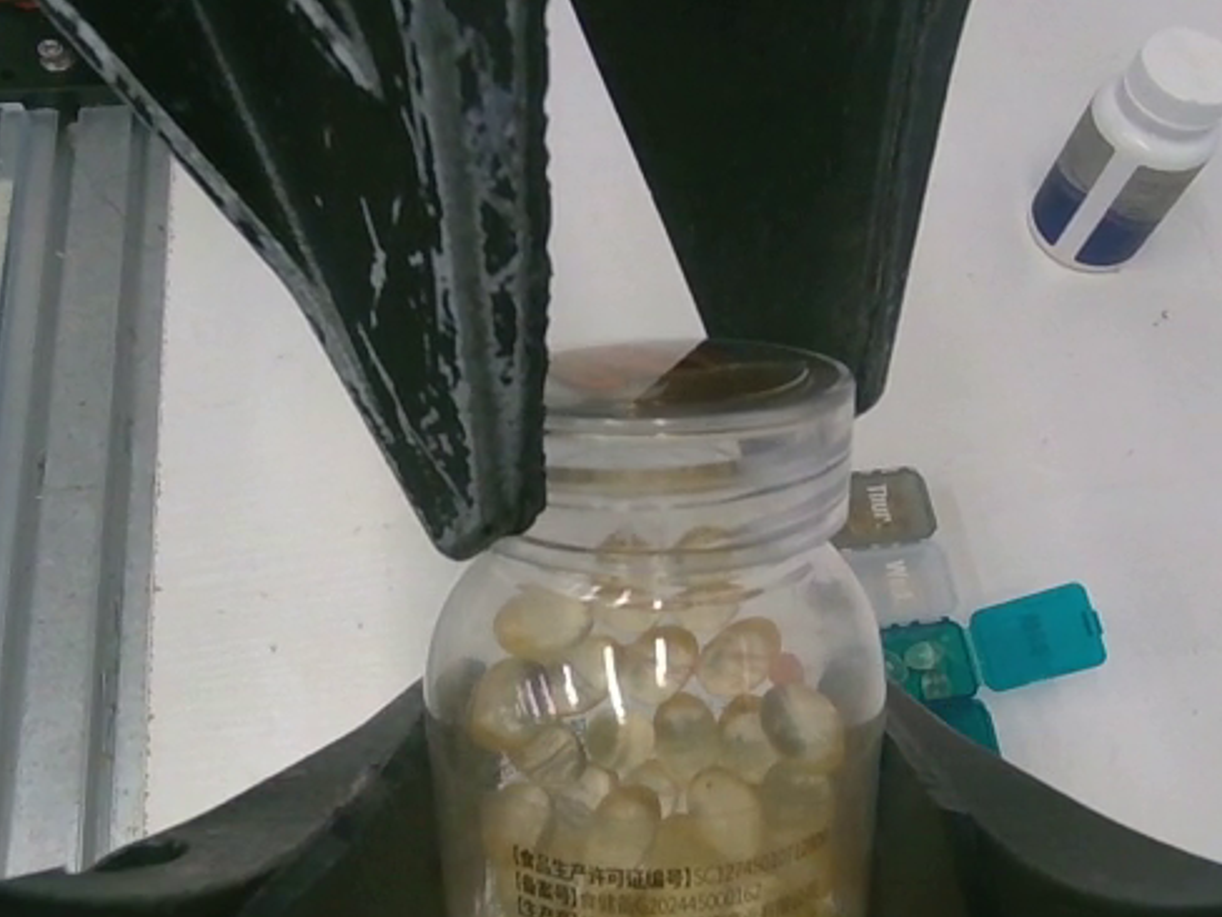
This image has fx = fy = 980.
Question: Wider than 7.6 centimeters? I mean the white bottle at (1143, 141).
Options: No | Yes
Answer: No

